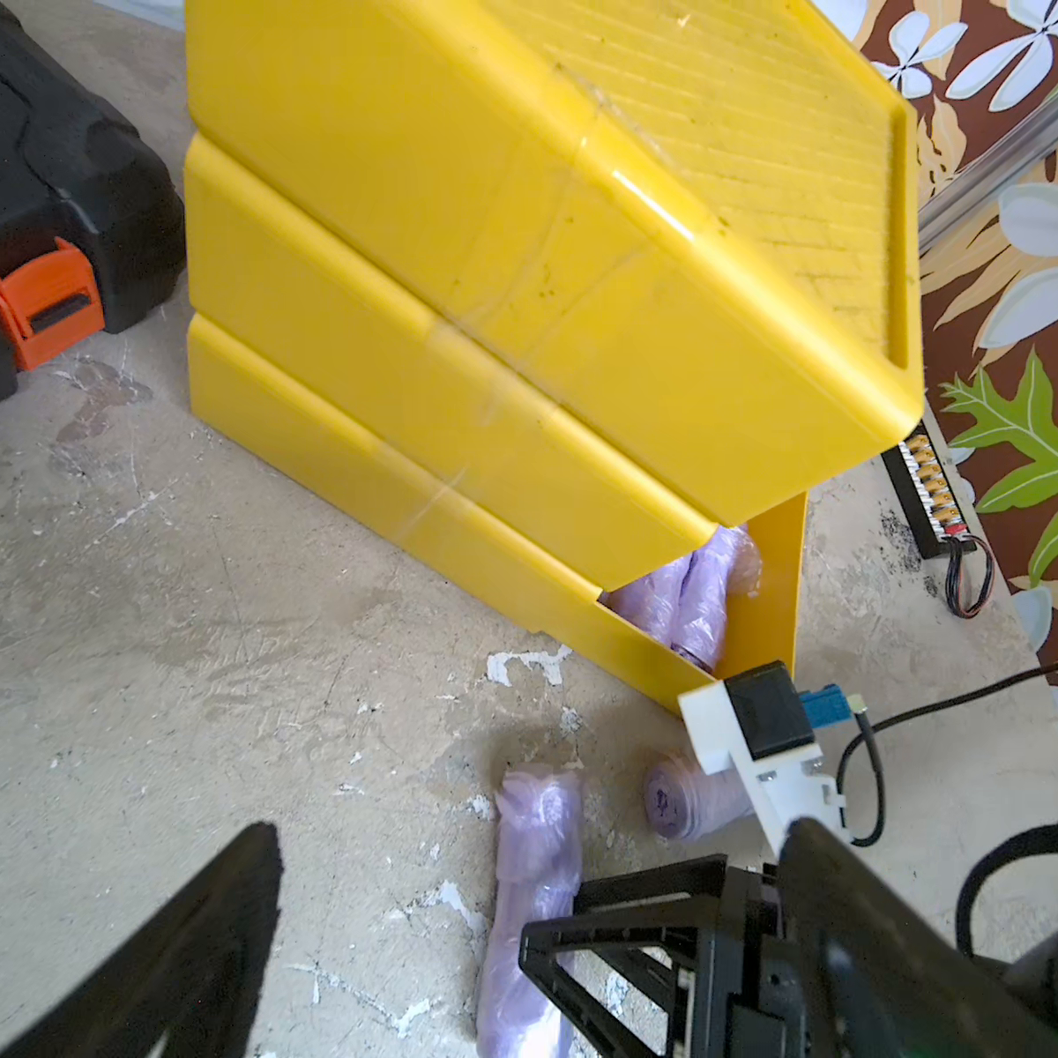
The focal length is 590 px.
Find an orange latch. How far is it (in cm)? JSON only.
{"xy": [43, 299], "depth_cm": 22.7}
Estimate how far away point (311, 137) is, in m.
0.15
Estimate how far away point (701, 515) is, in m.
0.21
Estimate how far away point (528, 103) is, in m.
0.13
